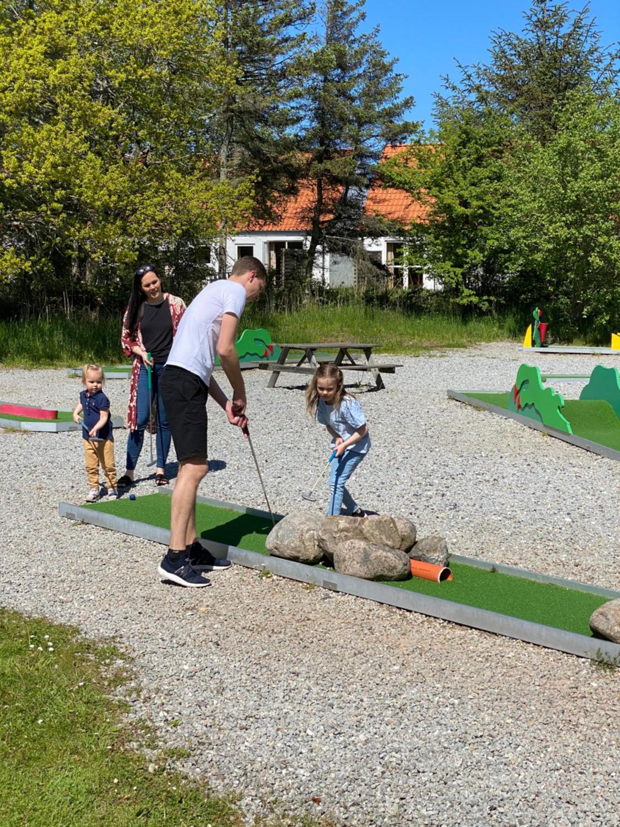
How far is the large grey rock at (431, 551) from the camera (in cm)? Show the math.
Endpoints: (407, 553), (449, 553)
Physical span ≈ 24.8 cm
Apparent span = 449 - 407 = 42 px
Focal length ≈ 910 px
Depth = focal length * physical span / apparent span = 910 * 24.8 / 42 = 537.3 cm
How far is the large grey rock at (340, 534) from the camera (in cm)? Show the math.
Endpoints: (317, 537), (364, 537)
Physical span ≈ 28.4 cm
Apparent span = 364 - 317 = 47 px
Depth = focal length * physical span / apparent span = 910 * 28.4 / 47 = 549.9 cm
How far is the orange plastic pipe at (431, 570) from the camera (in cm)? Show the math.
Endpoints: (410, 567), (452, 577)
Physical span ≈ 25.4 cm
Apparent span = sqrt((452 - 410)^2 + (577 - 567)^2) = 43 px
Depth = focal length * physical span / apparent span = 910 * 25.4 / 43 = 537.5 cm
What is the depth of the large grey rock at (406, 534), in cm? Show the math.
Endpoints: (399, 516), (408, 552)
Physical span ≈ 22.5 cm
Apparent span = sqrt((408 - 399)^2 + (552 - 516)^2) = 37 px
Depth = focal length * physical span / apparent span = 910 * 22.5 / 37 = 553.4 cm
